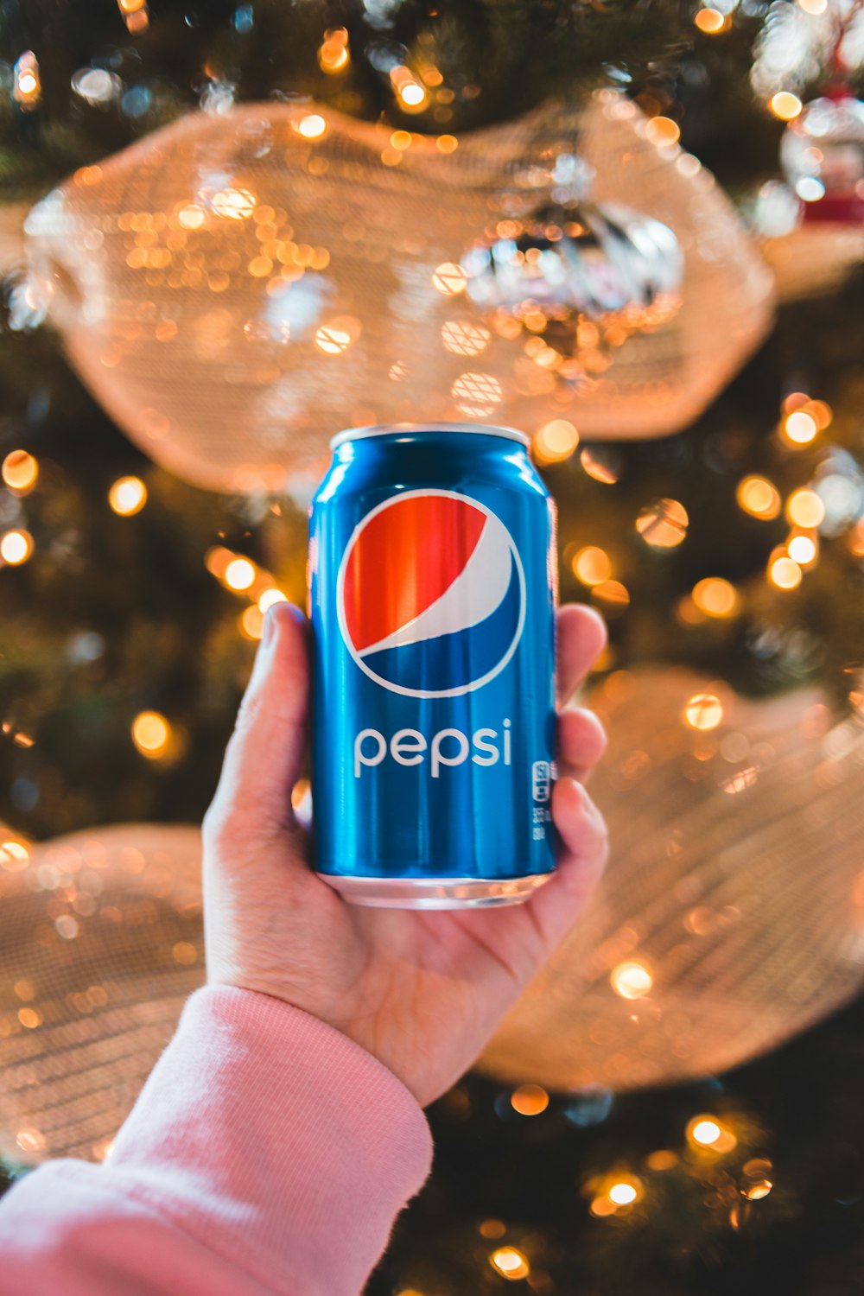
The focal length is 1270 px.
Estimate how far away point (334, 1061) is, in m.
0.327
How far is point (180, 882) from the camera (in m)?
0.437
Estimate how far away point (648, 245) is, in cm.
38.3
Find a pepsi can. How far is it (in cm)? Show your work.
Position in the image: (434, 669)
Edges: (430, 428), (434, 906)
Apparent size = sqrt((434 - 430)**2 + (906 - 428)**2) = 478 px
Actual size ~ 12.1 cm
Depth = focal length * actual size / apparent size = 1270 * 12.1 / 478 = 32.1 cm
